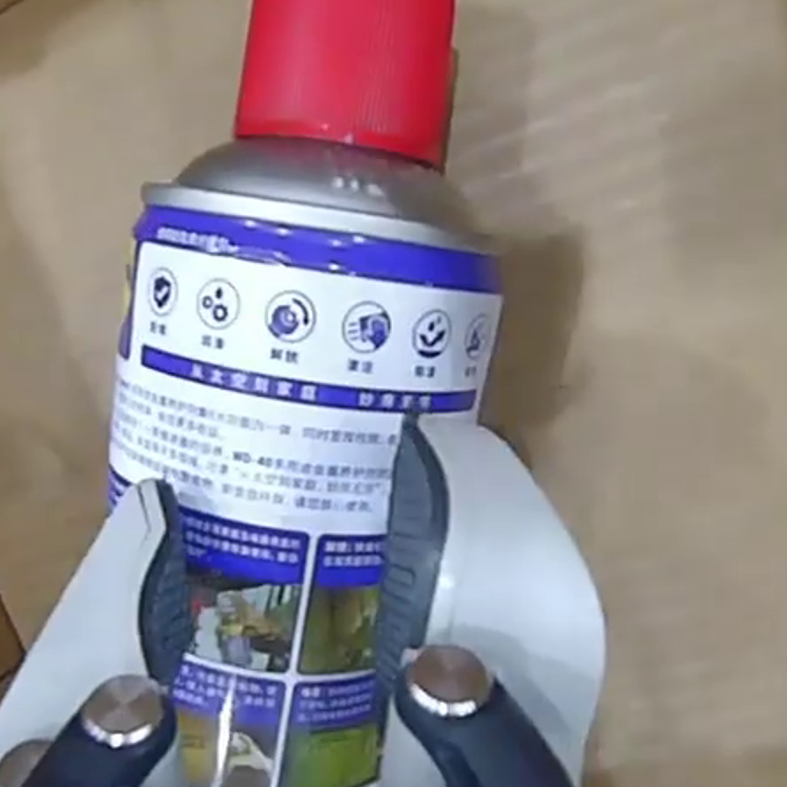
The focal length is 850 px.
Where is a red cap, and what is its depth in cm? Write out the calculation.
Position in the image: (352, 27)
Edge pixels: (247, 33), (451, 63)
Size in the image = √((451 - 247)² + (63 - 33)²) = 206 px
Real size ≈ 2.9 cm
Depth = focal length · real size / size in the image = 850 · 2.9 / 206 = 12.0 cm
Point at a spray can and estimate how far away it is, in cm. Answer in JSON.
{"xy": [313, 293], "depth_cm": 10.4}
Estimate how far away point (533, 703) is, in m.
0.095
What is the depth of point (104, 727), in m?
0.087
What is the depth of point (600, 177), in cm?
15.8
